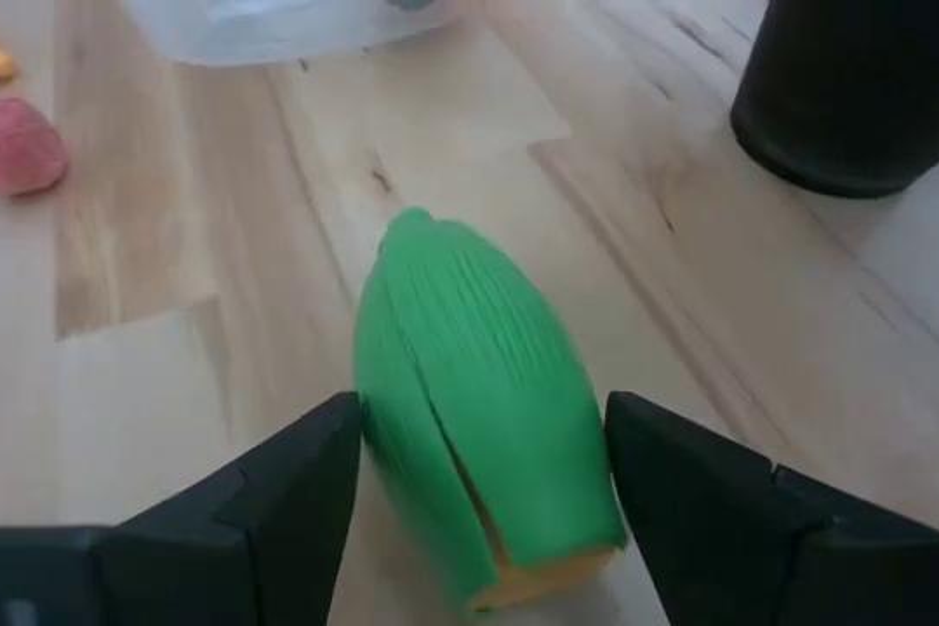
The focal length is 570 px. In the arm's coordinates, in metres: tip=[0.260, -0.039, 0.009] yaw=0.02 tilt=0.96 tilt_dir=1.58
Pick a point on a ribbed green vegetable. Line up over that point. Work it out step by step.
Ribbed green vegetable: at (473, 385)
Spot straight below the gripper: (487, 413)
Gap right in the picture ≈ -0.004 m
Gap up in the picture ≈ 0.000 m
Picture right, in the arm's axes = (cos(yaw), sin(yaw)) = (cos(0.02), sin(0.02)) = (1.000, 0.020)
Picture up, in the arm's axes = (-sin(yaw), cos(yaw)) = (-0.020, 1.000)
Move = gap right × picture right + gap up × picture up = -0.004 × (1.000, 0.020) + 0.000 × (-0.020, 1.000) = (-0.004, 0.000) m
Goal = tip + move = (0.260, -0.039) + (-0.004, 0.000) = (0.256, -0.039) m
Length of the move = √((-0.004)² + 0.000²) = 0.004 m
Already lined up (within 0.02 m)? 0.004 < 0.02, so yes
